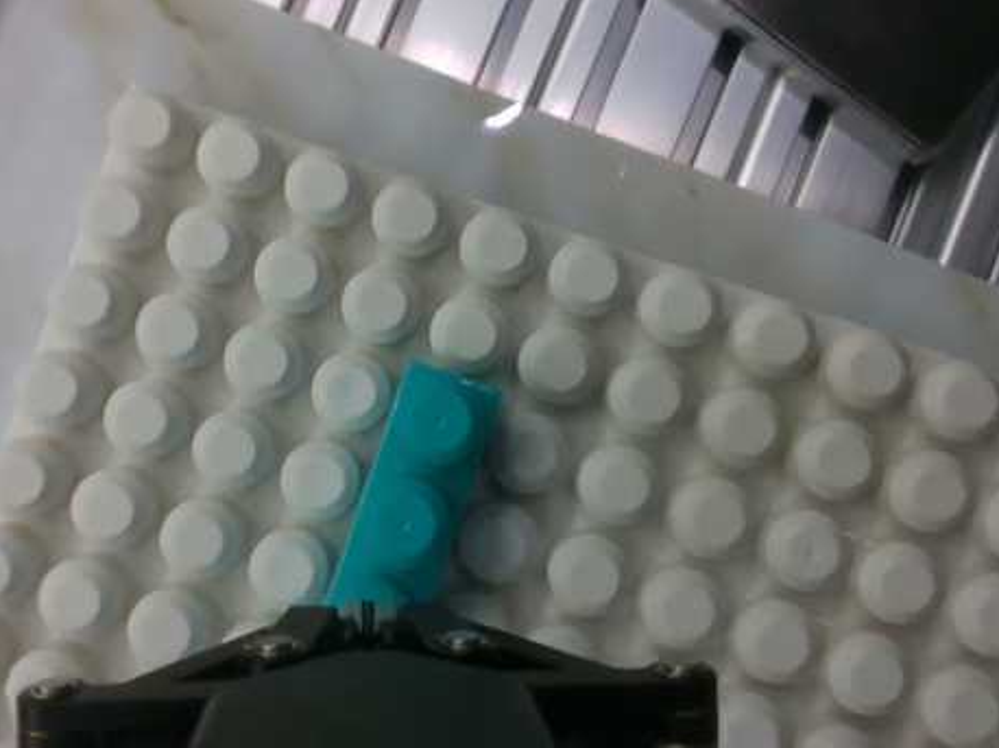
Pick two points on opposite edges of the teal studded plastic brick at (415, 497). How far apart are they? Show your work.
Actual span ≈ 3.1 cm
Edges: (368, 481), (461, 513)
Span in the image = √((461 - 368)² + (513 - 481)²) = 98 px
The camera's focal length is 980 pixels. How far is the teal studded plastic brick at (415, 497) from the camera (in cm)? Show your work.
Depth = focal length · actual span / span in the image = 980 · 3.1 / 98 = 31.0 cm
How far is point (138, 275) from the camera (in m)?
0.349
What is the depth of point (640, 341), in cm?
33.6
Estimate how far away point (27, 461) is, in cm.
33.7
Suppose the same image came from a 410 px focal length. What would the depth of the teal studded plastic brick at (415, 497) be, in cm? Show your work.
Depth = focal length · actual span / span in the image = 410 · 3.1 / 98 = 13.0 cm
